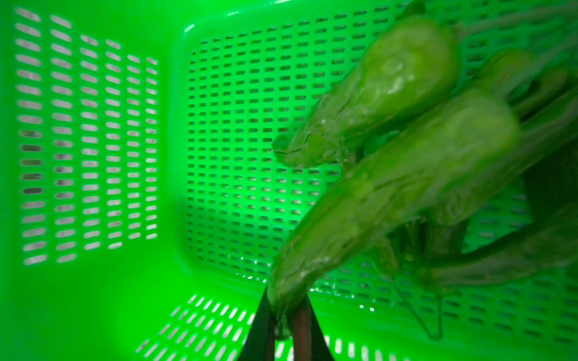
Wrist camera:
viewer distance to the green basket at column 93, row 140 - 5.1 inches
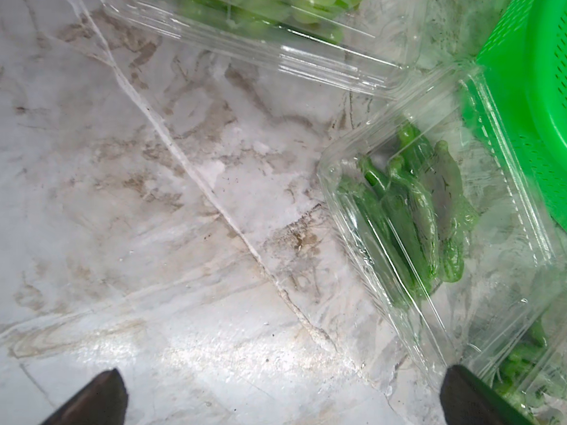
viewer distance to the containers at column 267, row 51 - 8.7 inches
